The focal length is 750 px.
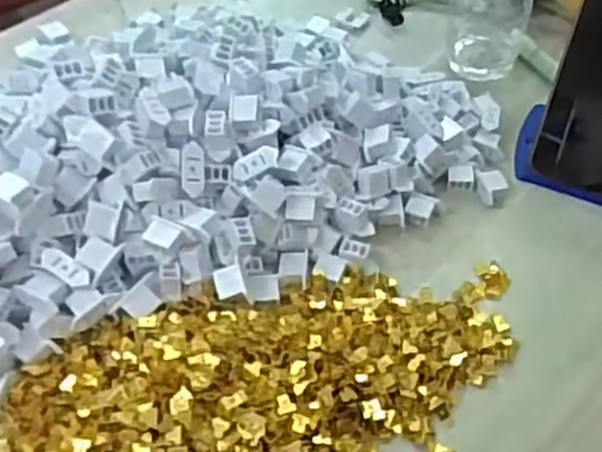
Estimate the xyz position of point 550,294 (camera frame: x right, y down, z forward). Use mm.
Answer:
(168, 45, 483)

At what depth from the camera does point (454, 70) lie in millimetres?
647

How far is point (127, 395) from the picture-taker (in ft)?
1.387

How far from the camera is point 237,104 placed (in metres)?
0.501

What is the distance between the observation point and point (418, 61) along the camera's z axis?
649 mm

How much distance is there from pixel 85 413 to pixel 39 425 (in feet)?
0.083

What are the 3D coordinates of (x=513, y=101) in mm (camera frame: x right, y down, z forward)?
(185, -107, 643)

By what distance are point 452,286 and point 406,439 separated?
11.7 centimetres

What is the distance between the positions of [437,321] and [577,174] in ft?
0.534

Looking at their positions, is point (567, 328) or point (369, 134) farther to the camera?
point (369, 134)

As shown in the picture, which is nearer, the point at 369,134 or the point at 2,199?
the point at 2,199

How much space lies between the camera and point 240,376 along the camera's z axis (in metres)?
0.420

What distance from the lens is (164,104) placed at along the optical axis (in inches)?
19.54

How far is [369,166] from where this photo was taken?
52.0 cm

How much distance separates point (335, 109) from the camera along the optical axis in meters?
0.539

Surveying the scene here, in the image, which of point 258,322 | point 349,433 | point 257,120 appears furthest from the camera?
point 257,120

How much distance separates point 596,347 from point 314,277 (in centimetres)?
18.8

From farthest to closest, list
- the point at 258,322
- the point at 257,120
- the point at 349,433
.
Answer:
the point at 257,120
the point at 258,322
the point at 349,433

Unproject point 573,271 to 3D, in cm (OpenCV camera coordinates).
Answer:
(18.8, 3.1, 49.4)

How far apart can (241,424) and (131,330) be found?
9.5 cm

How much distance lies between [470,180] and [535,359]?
5.93 inches

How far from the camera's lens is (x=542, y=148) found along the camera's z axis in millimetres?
542

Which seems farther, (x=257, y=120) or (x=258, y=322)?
(x=257, y=120)
